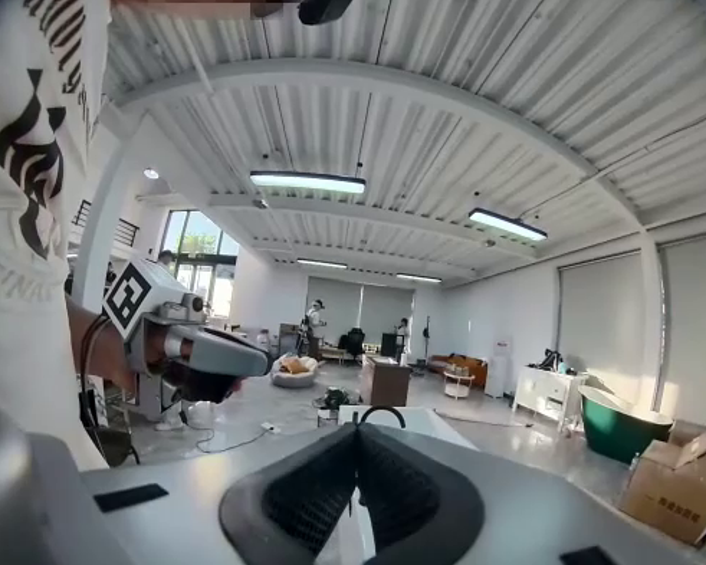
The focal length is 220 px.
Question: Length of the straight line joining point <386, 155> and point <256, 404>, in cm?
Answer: 337 centimetres

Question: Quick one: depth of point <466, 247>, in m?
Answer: 4.05 metres

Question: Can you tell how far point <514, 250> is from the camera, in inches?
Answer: 131 inches

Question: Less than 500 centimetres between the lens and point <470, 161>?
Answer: Yes

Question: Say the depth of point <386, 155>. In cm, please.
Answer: 216 centimetres

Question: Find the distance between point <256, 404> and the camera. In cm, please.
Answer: 247 centimetres

